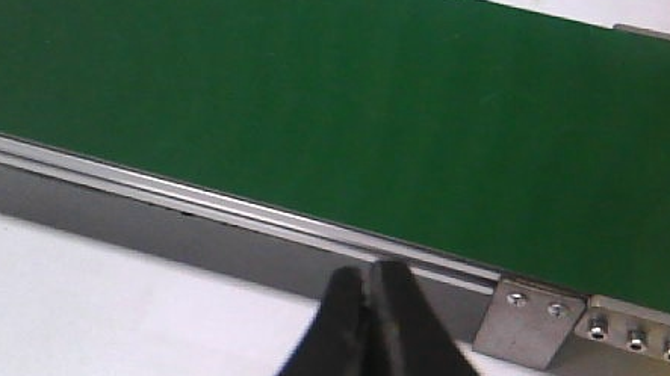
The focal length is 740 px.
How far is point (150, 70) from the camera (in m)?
0.334
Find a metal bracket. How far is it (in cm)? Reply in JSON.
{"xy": [530, 319], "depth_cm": 29.7}
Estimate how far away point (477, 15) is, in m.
0.369
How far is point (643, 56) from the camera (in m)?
0.359
